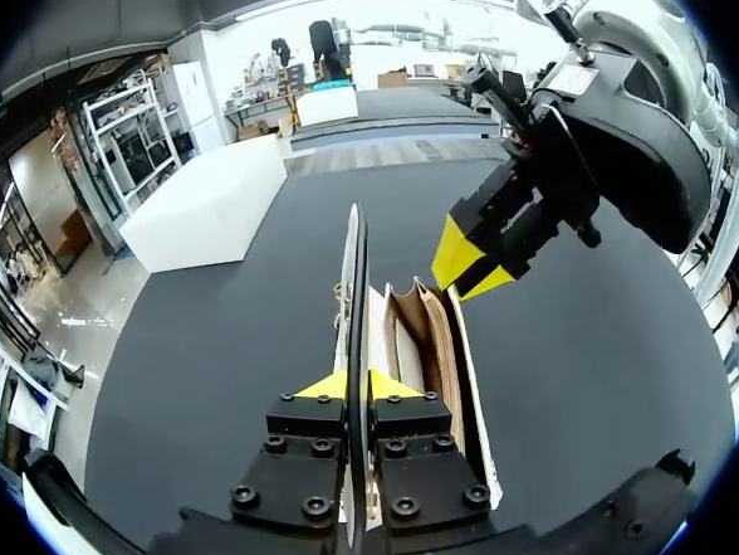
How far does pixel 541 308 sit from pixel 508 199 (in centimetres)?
28.5

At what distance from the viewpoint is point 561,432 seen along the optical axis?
212 mm

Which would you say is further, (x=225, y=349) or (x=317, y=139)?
(x=317, y=139)

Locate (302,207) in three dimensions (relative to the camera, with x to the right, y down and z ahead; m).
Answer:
(-0.158, -0.167, 0.600)

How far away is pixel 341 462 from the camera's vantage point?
0.215 ft

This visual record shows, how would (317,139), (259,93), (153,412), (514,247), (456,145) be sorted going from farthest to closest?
1. (259,93)
2. (317,139)
3. (456,145)
4. (153,412)
5. (514,247)

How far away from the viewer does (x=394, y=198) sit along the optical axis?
0.582 meters

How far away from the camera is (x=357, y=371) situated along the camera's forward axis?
0.323 ft

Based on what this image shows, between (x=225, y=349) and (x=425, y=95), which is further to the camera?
(x=425, y=95)

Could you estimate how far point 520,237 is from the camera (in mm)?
145

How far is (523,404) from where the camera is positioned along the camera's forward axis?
0.249 metres

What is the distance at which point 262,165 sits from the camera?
0.570m

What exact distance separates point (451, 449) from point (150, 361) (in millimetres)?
490

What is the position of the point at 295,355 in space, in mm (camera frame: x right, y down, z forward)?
(-96, 103, 331)

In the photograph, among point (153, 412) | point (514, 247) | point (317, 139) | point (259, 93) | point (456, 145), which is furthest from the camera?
point (259, 93)

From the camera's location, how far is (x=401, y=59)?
353.5 centimetres

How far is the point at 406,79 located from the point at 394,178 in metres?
4.418

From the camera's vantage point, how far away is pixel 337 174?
2.343 feet

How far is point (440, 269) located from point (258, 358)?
11.08 inches

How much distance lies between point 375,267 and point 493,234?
0.295 m

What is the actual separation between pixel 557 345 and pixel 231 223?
0.574 meters

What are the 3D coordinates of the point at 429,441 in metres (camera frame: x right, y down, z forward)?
(0.019, 0.051, 0.070)

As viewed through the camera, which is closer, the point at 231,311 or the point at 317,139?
the point at 231,311
